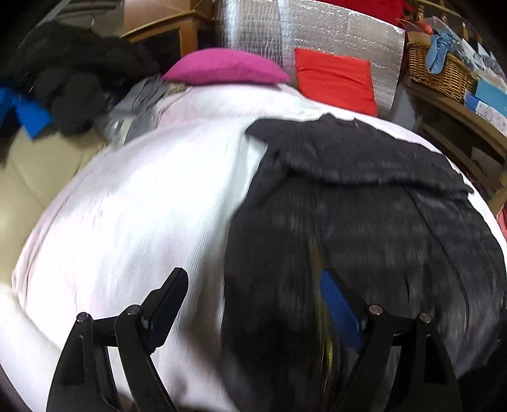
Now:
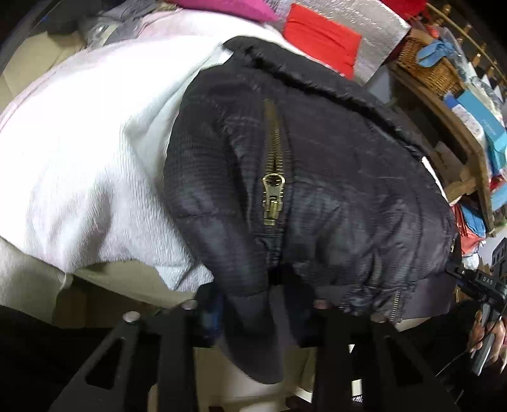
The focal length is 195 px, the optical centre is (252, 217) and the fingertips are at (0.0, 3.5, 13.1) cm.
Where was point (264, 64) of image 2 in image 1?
[297, 174]
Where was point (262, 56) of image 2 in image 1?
[293, 164]
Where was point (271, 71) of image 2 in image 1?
[306, 178]
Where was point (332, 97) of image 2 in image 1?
[374, 184]
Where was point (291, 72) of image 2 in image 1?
[327, 173]
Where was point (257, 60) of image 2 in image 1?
[288, 169]
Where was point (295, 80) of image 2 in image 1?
[334, 182]
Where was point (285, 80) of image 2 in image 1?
[322, 184]
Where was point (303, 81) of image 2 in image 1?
[342, 179]
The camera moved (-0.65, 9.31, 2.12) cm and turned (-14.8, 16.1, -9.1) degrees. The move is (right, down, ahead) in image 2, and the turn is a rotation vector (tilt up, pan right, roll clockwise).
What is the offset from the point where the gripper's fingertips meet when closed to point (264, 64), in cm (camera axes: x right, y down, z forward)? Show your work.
In image 1: (297, 174)
Lens distortion: too large to triangulate
Depth: about 20.1 cm
Right of the camera: about 1.6 cm
Down from the camera: about -20.5 cm
From the fingertips = (right, down, depth) - fingertips = (1.6, -20.5, 20.1) - (0.0, 3.5, 13.1) = (1.6, -24.0, 7.0) cm
Between the fingers? no
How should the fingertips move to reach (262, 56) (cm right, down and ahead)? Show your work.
In image 1: (293, 164)
Lens distortion: too large to triangulate
Depth: about 19.7 cm
Right of the camera: about 1.4 cm
Down from the camera: about -21.9 cm
From the fingertips = (right, down, depth) - fingertips = (1.4, -21.9, 19.7) - (0.0, 3.5, 13.1) = (1.4, -25.4, 6.6) cm
Between the fingers? no
